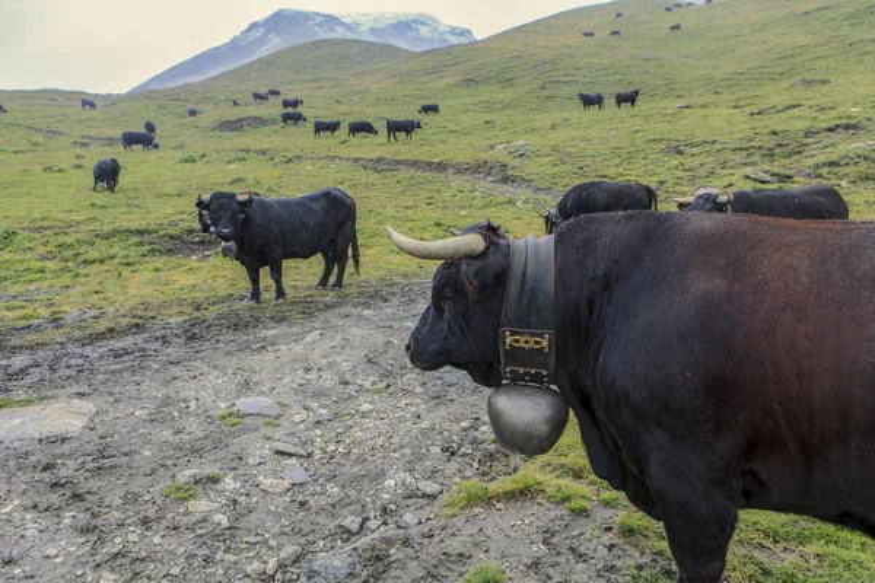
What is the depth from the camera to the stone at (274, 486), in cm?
498.8
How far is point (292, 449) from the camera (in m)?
5.53
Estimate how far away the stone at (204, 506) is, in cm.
469.9
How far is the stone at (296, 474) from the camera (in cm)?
515.6
